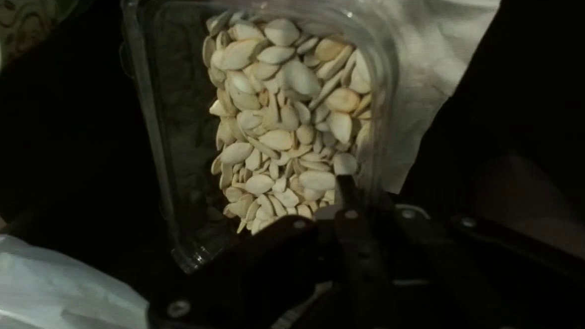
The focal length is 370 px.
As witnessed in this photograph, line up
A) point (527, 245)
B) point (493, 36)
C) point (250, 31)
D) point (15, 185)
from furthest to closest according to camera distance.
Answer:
1. point (15, 185)
2. point (493, 36)
3. point (250, 31)
4. point (527, 245)

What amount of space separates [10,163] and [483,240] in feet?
1.714

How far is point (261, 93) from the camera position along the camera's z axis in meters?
0.175

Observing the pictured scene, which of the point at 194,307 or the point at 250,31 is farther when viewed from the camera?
the point at 250,31

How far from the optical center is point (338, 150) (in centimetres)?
18.0

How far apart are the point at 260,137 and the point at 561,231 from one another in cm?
20.2

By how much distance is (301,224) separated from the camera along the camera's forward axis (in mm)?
120

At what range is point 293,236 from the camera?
11.4cm

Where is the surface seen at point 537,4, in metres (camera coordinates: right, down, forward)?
(0.159, -0.104, 0.239)

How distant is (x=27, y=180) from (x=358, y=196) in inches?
18.76

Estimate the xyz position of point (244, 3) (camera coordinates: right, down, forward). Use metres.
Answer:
(-0.021, -0.071, 0.161)

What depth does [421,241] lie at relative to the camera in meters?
0.106

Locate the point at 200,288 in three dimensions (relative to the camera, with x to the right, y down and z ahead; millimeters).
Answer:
(-23, 31, 91)

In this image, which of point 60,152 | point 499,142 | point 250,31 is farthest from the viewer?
point 60,152

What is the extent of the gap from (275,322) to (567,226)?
22.5 centimetres

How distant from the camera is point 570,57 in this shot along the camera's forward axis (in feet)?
0.838

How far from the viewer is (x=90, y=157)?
0.411m

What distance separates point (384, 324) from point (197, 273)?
51 millimetres

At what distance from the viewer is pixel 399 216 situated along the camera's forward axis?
12.7 cm

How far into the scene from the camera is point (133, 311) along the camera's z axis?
0.626 ft

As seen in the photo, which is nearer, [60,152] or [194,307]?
[194,307]

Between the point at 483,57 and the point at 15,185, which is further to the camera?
the point at 15,185

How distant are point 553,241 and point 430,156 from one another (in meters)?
0.119
